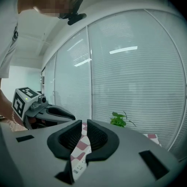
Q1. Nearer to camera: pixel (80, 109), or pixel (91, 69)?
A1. pixel (91, 69)

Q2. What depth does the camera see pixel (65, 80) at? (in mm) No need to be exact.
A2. about 904 millimetres

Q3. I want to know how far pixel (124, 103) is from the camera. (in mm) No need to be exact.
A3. about 501 millimetres

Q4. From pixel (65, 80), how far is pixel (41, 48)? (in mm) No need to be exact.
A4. about 2583 millimetres

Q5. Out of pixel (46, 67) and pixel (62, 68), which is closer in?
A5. pixel (62, 68)

